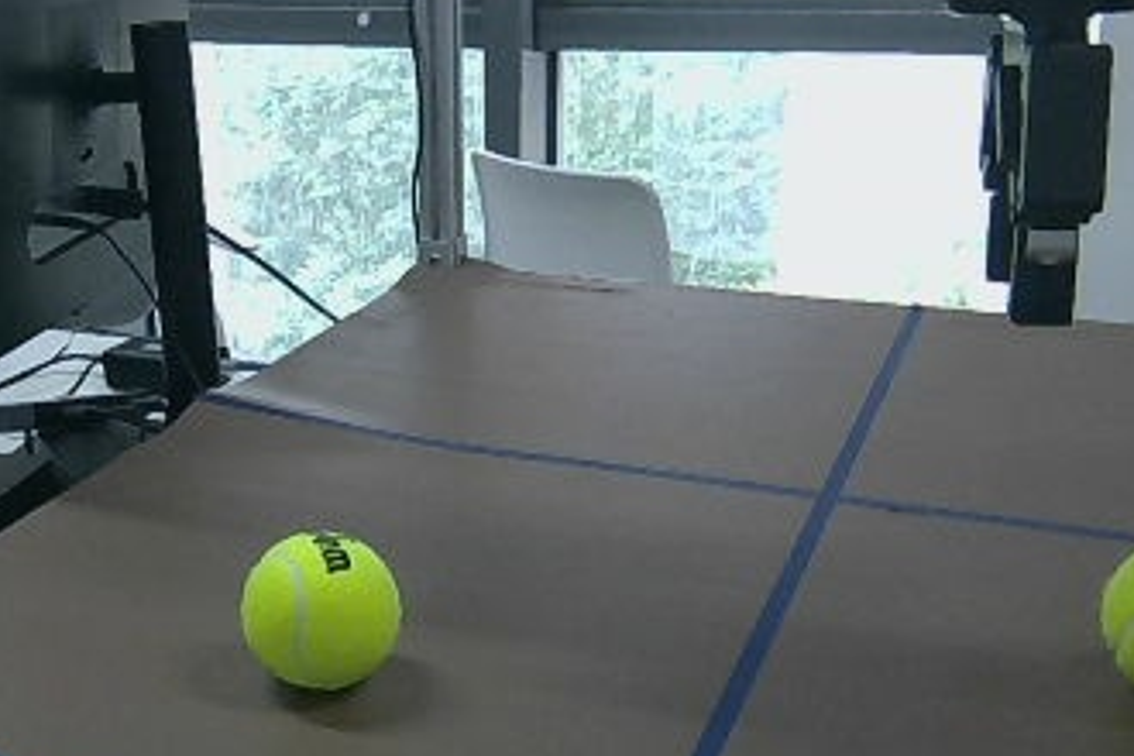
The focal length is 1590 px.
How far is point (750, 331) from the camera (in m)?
1.15
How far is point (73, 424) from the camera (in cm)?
118.3
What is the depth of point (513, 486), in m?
0.90
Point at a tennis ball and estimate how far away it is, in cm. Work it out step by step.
Position in the image: (324, 609)
Edges: (264, 553), (376, 665)
Span in the image = sqrt((376 - 264)^2 + (665 - 553)^2) = 158 px
Real span: about 6.7 cm
Depth = focal length * real span / span in the image = 1590 * 6.7 / 158 = 67.4 cm
